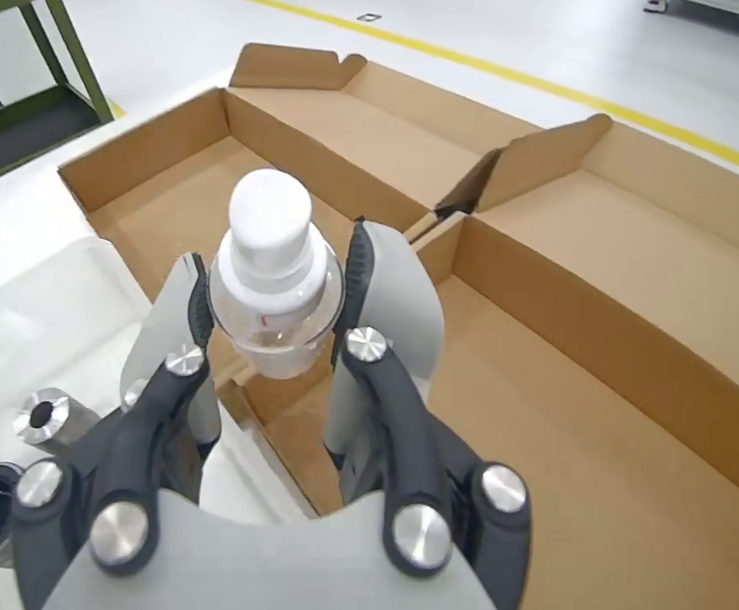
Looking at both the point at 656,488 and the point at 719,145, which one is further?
the point at 719,145

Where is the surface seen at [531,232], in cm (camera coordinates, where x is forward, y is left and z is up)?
(30.9, -11.4, 5.3)

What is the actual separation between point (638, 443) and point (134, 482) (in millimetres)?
317

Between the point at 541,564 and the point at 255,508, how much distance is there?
16.9 centimetres

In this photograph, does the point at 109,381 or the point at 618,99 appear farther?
the point at 618,99

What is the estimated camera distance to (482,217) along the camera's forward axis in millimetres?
309

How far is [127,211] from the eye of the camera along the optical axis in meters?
0.398

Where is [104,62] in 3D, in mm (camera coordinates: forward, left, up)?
(1872, 1475, 1359)

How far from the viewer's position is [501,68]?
5.522 ft

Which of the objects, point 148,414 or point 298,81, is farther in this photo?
point 298,81

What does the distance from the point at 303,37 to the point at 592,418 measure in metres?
2.258

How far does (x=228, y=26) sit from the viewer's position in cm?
207.7

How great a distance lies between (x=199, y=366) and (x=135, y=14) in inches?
131.57

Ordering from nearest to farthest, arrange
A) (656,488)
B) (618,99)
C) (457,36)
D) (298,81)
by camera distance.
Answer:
1. (656,488)
2. (298,81)
3. (618,99)
4. (457,36)

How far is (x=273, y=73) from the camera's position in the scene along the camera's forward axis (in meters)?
0.459

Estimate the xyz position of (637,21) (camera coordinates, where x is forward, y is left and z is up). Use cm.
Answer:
(192.6, -129.2, 133.9)

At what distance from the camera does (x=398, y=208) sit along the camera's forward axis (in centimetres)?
33.5

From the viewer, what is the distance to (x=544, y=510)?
270mm

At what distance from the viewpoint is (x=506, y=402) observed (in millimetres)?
304

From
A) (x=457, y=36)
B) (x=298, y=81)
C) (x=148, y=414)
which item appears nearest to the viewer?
(x=148, y=414)

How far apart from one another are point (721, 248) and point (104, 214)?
589mm

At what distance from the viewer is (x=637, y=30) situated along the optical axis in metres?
1.868

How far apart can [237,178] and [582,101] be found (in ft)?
5.150
